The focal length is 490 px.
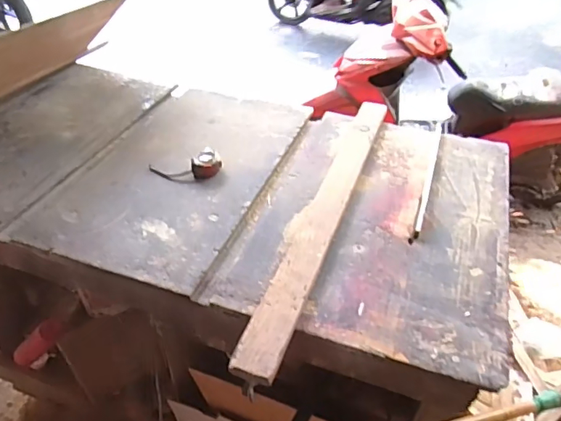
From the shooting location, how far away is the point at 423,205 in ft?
3.830

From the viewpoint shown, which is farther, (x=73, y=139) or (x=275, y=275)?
(x=73, y=139)

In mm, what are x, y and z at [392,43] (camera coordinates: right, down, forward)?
(523, -780, 2293)

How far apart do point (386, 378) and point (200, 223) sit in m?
0.507

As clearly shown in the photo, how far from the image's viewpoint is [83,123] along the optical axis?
55.74 inches

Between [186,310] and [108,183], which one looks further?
[108,183]

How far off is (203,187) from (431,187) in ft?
1.861

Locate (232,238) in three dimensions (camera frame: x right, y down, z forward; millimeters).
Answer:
(-105, 61, 1075)

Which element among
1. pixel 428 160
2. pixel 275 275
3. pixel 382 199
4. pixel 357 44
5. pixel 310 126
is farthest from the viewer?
pixel 357 44

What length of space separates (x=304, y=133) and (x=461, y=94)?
138.7 cm

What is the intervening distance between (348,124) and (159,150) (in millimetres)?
557

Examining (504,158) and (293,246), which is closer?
(293,246)

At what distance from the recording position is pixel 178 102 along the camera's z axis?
5.158ft

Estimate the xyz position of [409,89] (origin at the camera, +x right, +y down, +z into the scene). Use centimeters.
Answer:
(68.8, -64.5, 261.3)

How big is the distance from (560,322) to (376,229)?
146.9cm

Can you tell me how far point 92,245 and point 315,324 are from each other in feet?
1.634

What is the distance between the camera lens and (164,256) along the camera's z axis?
101.4 cm

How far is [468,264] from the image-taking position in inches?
40.16

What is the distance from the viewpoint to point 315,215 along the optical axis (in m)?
1.114

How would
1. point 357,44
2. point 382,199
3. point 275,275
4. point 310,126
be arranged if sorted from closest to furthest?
point 275,275 < point 382,199 < point 310,126 < point 357,44

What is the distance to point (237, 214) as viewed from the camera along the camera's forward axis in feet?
3.692

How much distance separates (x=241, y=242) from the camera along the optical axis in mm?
1069

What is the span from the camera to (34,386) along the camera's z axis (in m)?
1.555
